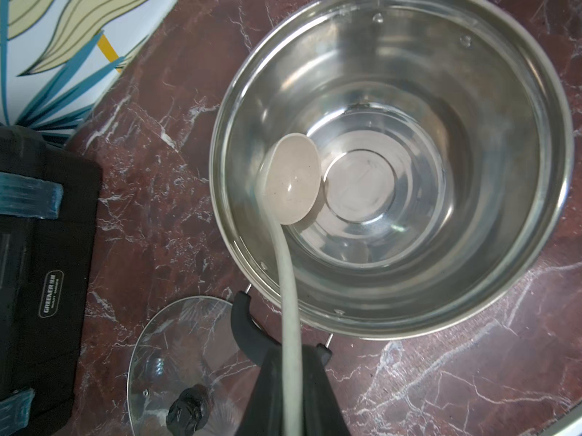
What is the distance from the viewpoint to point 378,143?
0.298 meters

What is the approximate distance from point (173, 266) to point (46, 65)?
1.180 ft

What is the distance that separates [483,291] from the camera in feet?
0.544

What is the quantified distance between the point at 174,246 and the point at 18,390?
0.246m

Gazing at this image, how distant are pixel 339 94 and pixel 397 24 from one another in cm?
7.9

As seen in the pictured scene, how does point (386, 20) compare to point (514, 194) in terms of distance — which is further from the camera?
point (386, 20)

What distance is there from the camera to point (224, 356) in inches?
12.80

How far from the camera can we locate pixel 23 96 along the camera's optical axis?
0.387 metres

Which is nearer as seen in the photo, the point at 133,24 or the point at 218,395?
the point at 218,395

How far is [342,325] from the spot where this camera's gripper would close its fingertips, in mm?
97

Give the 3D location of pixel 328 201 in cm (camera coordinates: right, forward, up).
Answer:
(4.7, 30.8, 1.9)

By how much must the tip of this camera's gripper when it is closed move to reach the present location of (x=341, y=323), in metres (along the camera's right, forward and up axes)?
(0.038, 0.087, -0.024)

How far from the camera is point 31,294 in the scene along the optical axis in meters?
0.319

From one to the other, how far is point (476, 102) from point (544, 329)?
22.0 centimetres

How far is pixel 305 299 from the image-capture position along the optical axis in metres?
0.203

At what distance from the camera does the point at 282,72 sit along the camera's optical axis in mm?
234

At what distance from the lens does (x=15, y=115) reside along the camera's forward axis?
39.7 centimetres

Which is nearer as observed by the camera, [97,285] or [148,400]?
[148,400]

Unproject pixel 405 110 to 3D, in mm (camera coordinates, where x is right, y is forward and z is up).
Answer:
(131, 279, 115)

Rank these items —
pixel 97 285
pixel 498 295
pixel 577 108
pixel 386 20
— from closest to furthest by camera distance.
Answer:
pixel 498 295 → pixel 386 20 → pixel 577 108 → pixel 97 285

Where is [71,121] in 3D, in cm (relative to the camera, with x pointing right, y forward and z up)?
(-40.9, 45.3, 16.8)

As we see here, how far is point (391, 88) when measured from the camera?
0.861 ft

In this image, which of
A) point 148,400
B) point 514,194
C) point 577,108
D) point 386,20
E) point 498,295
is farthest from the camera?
point 148,400

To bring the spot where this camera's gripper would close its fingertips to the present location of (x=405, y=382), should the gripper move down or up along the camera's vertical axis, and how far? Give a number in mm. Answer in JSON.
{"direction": "down", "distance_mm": 120}

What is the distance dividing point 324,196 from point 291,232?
60 mm

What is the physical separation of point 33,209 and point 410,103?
47.3cm

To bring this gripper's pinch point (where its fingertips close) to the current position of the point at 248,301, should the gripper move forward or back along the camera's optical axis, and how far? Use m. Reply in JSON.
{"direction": "forward", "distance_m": 0.105}
